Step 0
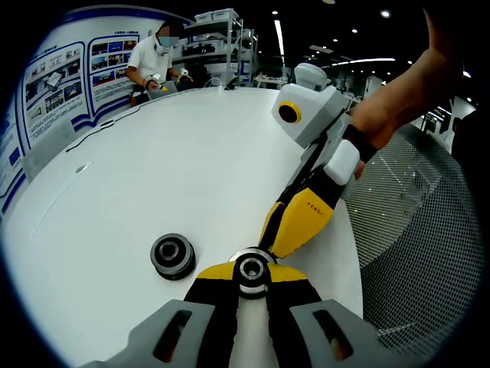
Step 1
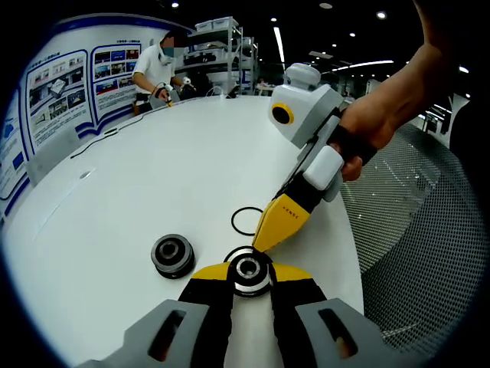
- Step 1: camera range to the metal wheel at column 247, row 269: 129 mm
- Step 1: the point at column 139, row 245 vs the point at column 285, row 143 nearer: The point at column 139, row 245
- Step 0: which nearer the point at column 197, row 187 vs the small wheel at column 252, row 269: The small wheel at column 252, row 269
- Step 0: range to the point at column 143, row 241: 148 mm
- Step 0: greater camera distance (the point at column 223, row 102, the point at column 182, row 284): The point at column 223, row 102
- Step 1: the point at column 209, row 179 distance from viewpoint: 257 mm
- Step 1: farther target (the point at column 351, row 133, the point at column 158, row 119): The point at column 158, row 119
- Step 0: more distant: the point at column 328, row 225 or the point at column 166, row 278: The point at column 328, row 225
